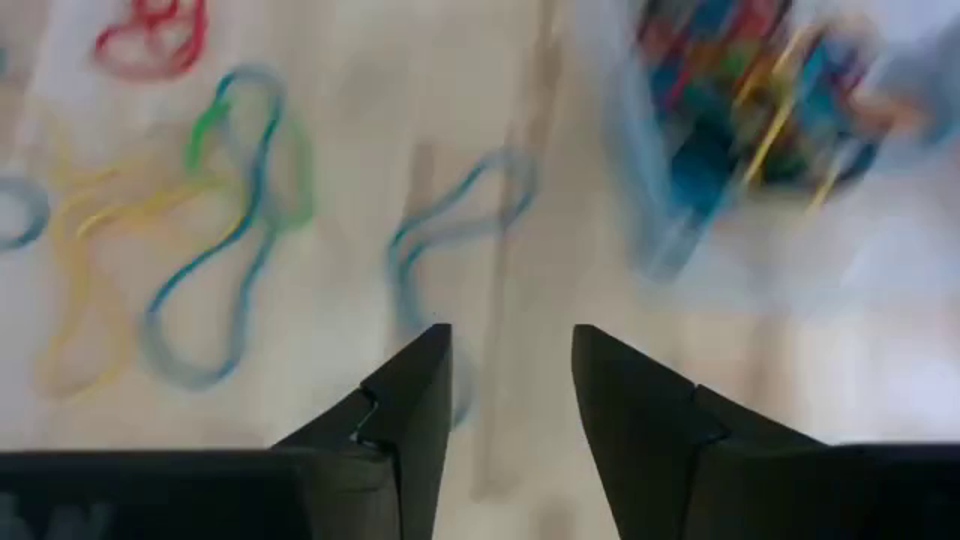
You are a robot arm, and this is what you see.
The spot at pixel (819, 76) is 3.8 cm above the tabletop.
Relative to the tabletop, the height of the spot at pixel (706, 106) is 2.7 cm.
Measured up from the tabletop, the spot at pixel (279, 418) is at 0.0 cm.
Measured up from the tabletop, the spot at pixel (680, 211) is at 2.5 cm.
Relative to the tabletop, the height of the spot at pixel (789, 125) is 3.8 cm.
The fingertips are 10.6 cm off the tabletop.
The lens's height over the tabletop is 21.5 cm.
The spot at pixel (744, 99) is 3.4 cm above the tabletop.
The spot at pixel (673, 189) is 2.3 cm above the tabletop.
